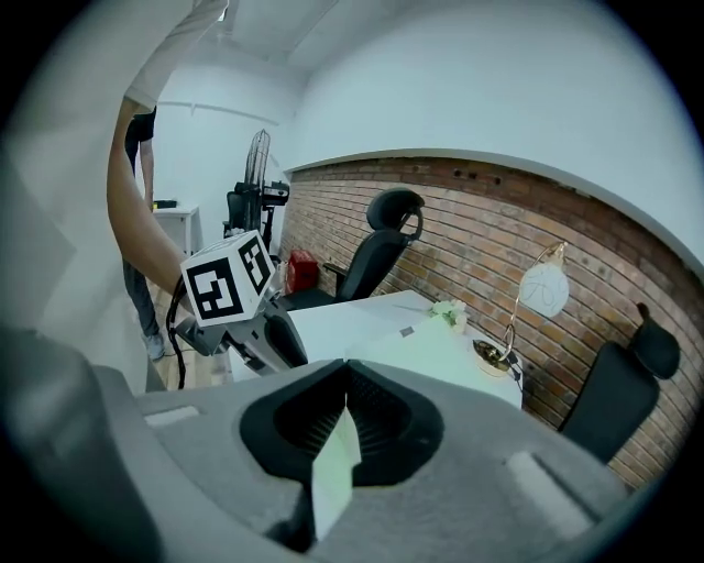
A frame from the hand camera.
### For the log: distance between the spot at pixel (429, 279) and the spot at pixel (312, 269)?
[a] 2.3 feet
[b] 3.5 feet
b

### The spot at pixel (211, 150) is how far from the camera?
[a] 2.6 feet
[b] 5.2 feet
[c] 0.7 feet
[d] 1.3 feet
b

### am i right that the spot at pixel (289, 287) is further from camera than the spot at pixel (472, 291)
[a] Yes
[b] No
a

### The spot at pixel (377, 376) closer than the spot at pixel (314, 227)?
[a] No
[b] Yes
b

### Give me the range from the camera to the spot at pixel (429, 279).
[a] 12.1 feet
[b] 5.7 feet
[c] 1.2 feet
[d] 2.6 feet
d

